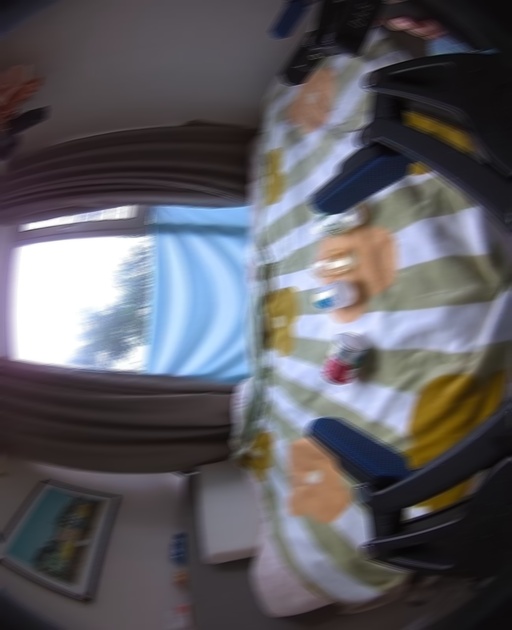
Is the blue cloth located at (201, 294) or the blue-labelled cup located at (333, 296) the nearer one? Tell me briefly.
Should be the blue-labelled cup.
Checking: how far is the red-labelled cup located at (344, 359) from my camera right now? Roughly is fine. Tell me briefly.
The red-labelled cup located at (344, 359) sits about 44cm away.
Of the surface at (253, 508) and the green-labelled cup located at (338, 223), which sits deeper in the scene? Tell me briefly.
I'd go with the surface at (253, 508).
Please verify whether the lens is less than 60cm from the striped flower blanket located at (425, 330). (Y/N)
Y
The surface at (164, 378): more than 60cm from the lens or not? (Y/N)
Y
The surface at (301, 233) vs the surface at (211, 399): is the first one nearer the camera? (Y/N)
Y
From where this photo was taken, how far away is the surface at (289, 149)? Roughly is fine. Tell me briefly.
I'd estimate 68cm.
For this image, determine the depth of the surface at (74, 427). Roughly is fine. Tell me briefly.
Around 103cm.
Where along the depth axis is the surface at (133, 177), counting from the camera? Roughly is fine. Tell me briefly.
114cm or so.
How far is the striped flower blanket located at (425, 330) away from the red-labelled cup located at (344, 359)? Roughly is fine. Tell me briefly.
Straight line: 18cm.
